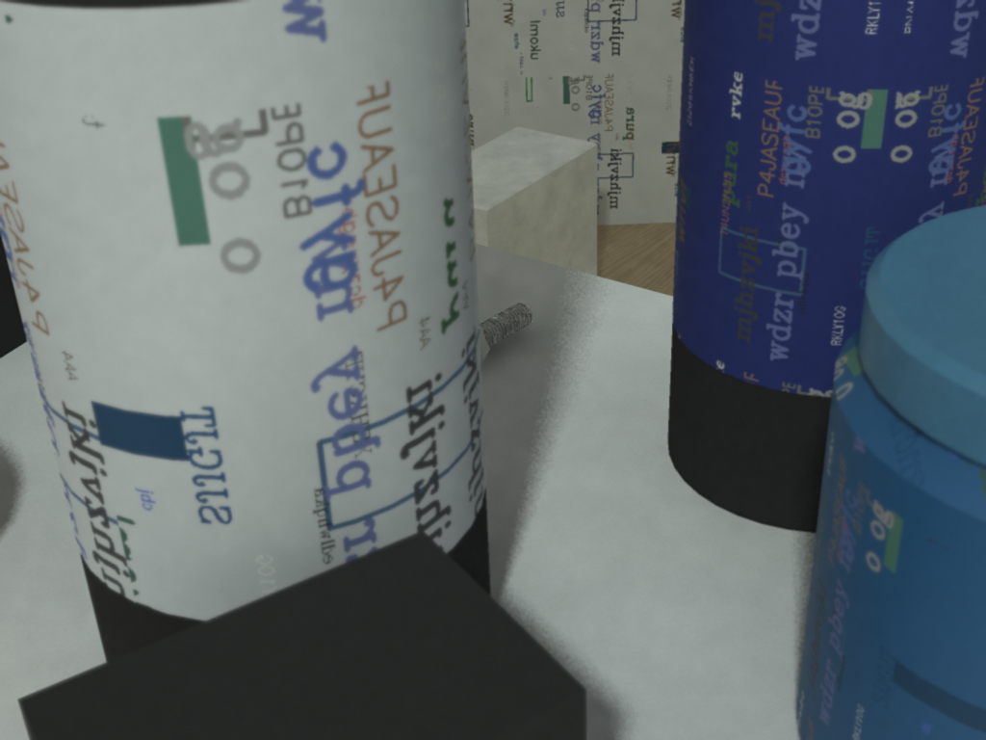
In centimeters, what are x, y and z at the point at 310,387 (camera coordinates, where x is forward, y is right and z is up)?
(22.3, -3.1, -0.3)

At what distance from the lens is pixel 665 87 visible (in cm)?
260.5

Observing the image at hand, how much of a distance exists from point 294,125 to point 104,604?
115mm

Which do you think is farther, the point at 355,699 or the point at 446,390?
the point at 446,390

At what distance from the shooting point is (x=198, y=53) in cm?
19.1

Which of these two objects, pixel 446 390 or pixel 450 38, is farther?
pixel 446 390

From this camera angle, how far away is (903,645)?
0.21 meters

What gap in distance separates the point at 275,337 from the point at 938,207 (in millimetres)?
153

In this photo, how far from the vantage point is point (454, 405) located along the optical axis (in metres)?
0.25

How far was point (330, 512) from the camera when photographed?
237 millimetres

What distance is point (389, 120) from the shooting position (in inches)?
8.28

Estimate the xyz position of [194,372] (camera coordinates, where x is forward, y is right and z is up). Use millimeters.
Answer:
(218, -50, 0)

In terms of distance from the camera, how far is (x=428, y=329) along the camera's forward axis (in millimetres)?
235

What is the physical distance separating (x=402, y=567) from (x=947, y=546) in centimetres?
8.8

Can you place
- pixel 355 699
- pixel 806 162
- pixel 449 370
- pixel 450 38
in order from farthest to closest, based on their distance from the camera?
pixel 806 162, pixel 449 370, pixel 450 38, pixel 355 699

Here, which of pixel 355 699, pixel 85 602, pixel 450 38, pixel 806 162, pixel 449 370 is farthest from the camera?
pixel 85 602

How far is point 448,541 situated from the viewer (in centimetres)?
26.0

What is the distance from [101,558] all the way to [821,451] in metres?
0.17

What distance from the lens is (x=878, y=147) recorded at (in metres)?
0.28

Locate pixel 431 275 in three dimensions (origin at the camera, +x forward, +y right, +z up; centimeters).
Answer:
(23.1, -1.1, 1.7)

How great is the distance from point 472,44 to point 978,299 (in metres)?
2.43

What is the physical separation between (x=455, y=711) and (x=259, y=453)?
61 mm

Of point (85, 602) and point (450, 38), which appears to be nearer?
point (450, 38)
